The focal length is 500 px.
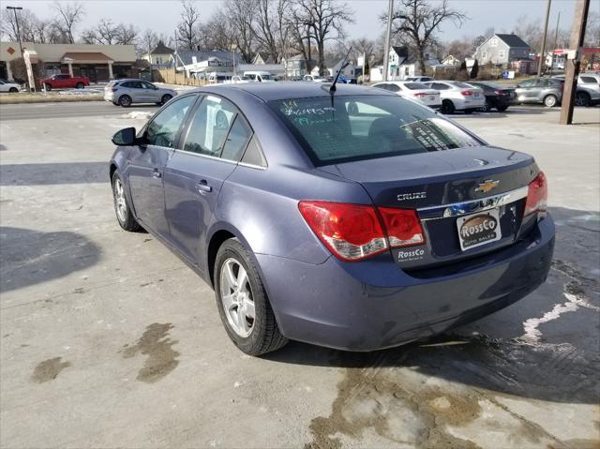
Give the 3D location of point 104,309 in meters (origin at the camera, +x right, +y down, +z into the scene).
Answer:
(-1.44, 0.63, 3.67)

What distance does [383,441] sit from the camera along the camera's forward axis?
2322mm

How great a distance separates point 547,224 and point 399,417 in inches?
58.6

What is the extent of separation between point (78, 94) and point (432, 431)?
4551 cm

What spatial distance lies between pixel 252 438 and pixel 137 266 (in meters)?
2.50

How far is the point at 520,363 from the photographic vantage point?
292cm

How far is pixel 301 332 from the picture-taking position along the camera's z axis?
2533 millimetres

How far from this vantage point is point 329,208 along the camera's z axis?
231 cm

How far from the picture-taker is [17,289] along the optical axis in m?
4.03

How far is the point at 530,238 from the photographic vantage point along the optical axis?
9.34 ft

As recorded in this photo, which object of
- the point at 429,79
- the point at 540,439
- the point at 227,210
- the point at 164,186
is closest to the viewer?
the point at 540,439

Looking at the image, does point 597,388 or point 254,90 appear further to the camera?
point 254,90

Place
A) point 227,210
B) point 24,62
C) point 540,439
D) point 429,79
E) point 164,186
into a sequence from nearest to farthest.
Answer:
point 540,439, point 227,210, point 164,186, point 429,79, point 24,62

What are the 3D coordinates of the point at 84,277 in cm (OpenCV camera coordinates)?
(-183, 46, 423)

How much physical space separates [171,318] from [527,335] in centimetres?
241

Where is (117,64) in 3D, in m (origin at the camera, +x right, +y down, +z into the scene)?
(-26.52, -23.32, 72.25)

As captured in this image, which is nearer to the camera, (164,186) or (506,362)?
(506,362)

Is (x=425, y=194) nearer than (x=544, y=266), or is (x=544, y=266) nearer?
(x=425, y=194)

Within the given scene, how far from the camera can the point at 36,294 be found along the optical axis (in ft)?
12.9

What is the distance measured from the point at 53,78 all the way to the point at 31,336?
56.5m

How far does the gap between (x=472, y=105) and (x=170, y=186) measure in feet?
66.0

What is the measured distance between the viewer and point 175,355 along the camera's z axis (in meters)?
3.06

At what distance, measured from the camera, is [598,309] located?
3.58 meters
